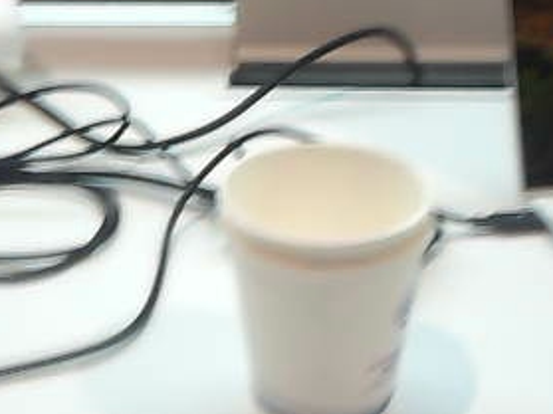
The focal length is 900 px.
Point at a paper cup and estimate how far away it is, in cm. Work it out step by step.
Pixel: (328, 278)
Edge pixels: (238, 302), (424, 263)
Size in the image = sqrt((424 - 238)^2 + (302 - 263)^2) = 190 px
Real size ≈ 6.4 cm
Distance from the camera = focal length * real size / size in the image = 900 * 6.4 / 190 = 30.3 cm
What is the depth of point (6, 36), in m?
0.588
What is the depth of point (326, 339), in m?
0.297
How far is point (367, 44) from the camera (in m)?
0.690
